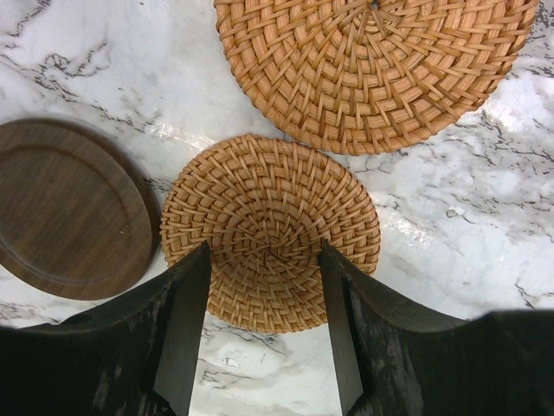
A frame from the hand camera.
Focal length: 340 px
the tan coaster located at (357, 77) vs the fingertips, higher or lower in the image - higher
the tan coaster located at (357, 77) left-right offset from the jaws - right: 3.5 cm
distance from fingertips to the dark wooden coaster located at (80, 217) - 8.7 cm
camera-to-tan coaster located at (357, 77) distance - 12.3 cm
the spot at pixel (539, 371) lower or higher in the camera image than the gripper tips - lower
